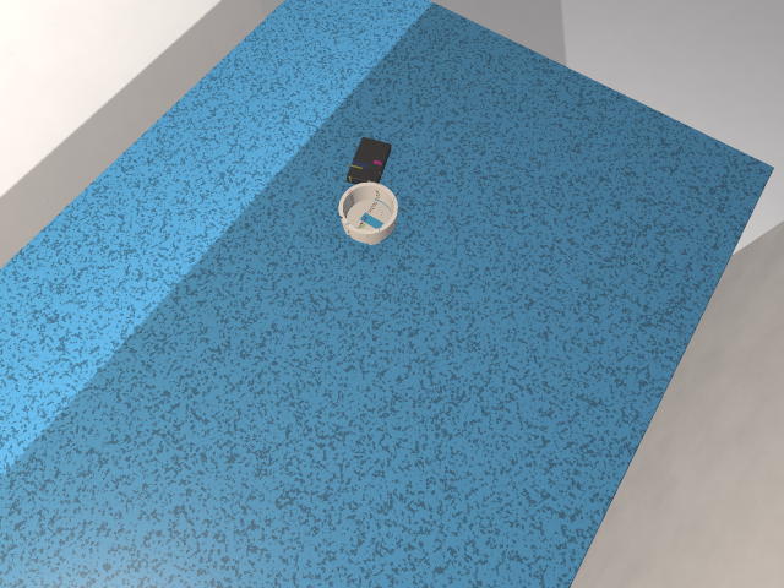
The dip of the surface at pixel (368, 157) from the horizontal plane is 0°.
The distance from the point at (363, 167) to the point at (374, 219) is 7.3 cm.
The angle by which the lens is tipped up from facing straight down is 21°.
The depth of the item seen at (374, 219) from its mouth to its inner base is 2.9 cm.
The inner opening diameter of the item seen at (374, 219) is 6.1 cm.
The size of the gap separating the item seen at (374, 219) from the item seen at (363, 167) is 1.1 cm.
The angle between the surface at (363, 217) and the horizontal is 0°.
